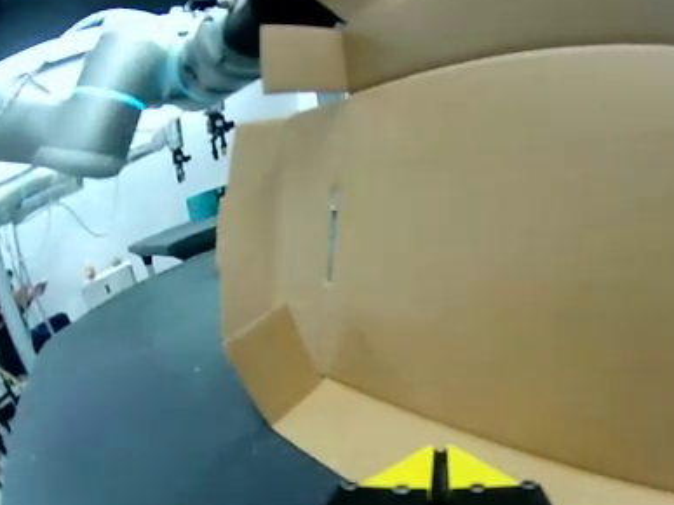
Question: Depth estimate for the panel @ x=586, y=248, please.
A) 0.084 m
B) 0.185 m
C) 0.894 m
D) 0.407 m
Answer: A

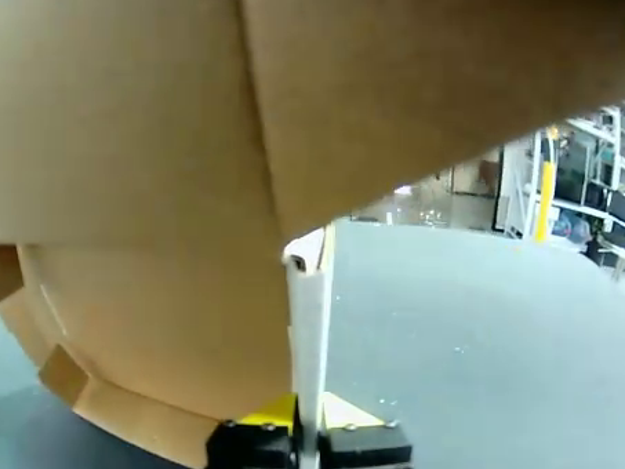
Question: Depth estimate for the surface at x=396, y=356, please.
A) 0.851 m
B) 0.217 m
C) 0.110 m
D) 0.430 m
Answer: B

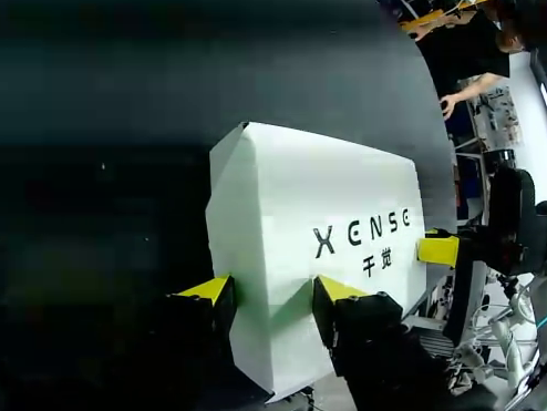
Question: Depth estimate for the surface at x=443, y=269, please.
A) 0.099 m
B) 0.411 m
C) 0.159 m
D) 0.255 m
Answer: B

